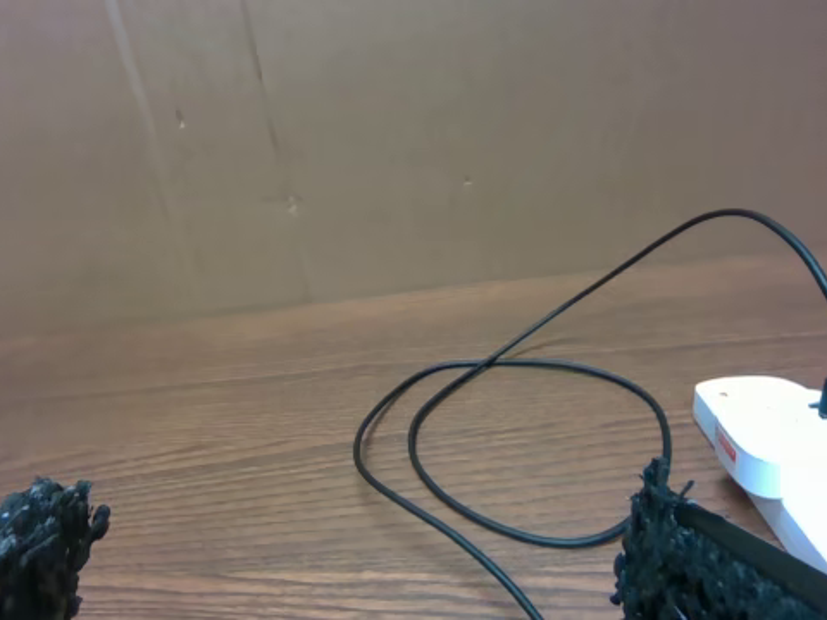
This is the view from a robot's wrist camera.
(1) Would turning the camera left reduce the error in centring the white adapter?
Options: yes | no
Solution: no
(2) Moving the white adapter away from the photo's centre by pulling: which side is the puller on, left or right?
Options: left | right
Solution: right
